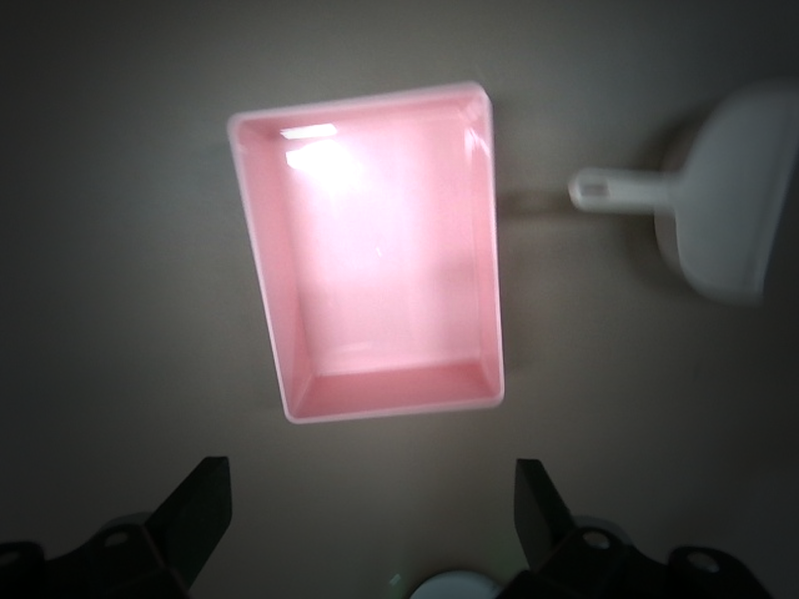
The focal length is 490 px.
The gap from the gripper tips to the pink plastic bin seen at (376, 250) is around 43.4 cm.
